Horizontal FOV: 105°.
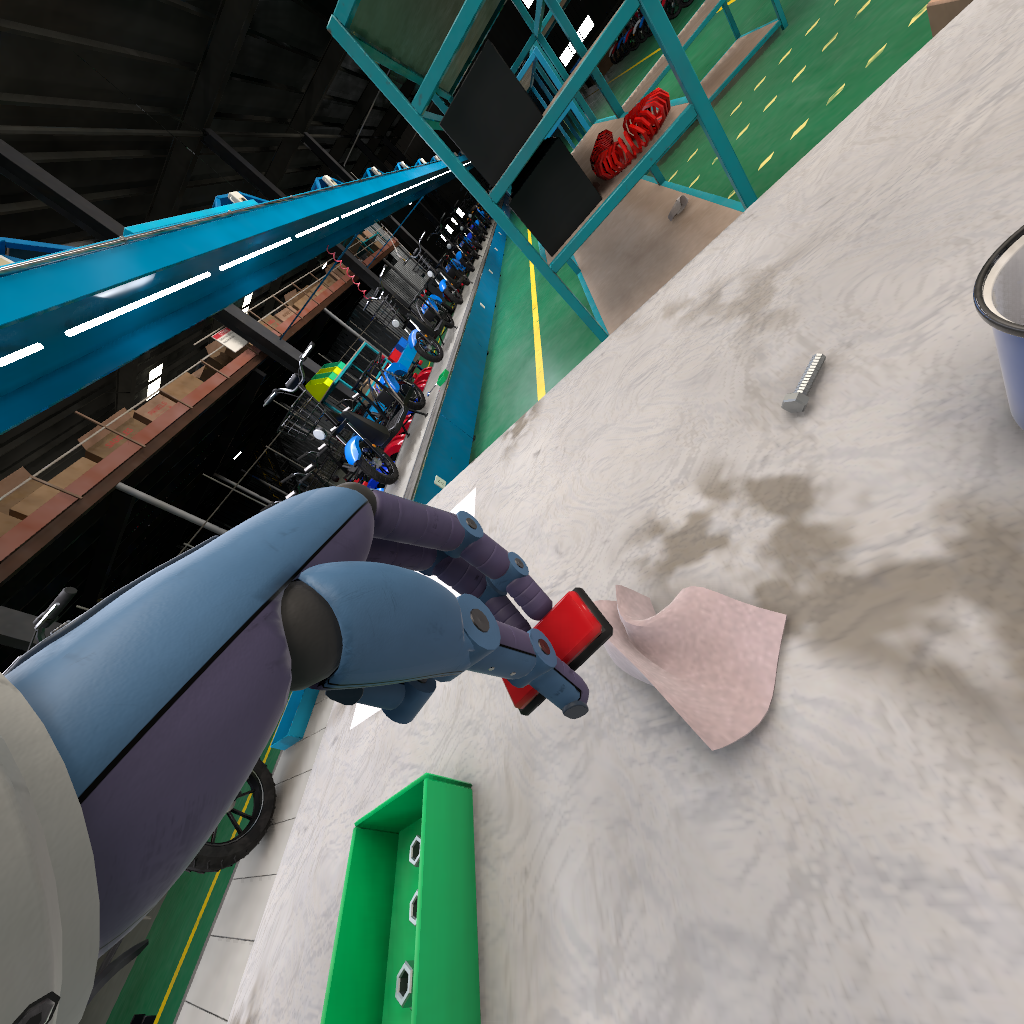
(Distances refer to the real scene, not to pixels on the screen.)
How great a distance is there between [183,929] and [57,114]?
46.747 feet

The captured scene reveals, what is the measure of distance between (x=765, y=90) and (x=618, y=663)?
442.8cm

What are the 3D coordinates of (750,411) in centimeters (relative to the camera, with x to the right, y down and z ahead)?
(19.8, -8.3, 32.3)

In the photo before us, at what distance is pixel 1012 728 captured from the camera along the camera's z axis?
15.0 centimetres

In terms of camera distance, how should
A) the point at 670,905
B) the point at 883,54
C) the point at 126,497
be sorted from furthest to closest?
the point at 126,497
the point at 883,54
the point at 670,905

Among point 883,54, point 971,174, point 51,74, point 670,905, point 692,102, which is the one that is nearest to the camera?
point 670,905

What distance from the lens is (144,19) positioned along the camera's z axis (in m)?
8.216

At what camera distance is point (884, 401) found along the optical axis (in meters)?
0.248

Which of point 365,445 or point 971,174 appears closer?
point 971,174

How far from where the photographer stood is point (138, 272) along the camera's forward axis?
1.981 metres

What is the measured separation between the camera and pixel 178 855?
0.177 feet

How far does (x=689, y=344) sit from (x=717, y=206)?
5.200 ft

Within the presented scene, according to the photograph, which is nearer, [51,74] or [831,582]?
[831,582]

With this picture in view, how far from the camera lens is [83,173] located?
947.4cm

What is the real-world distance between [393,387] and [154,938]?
4.954m

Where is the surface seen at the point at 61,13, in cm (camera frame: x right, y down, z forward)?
(-802.1, -887.5, 694.5)

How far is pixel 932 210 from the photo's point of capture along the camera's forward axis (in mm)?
294

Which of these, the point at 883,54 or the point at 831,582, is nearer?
the point at 831,582

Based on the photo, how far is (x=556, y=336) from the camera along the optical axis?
11.340 feet

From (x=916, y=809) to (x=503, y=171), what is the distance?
168.9 centimetres

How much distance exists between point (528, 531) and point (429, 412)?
3.363 meters

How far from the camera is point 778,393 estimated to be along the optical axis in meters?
0.312

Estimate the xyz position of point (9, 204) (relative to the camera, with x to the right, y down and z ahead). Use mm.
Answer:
(-10964, -6710, 8512)
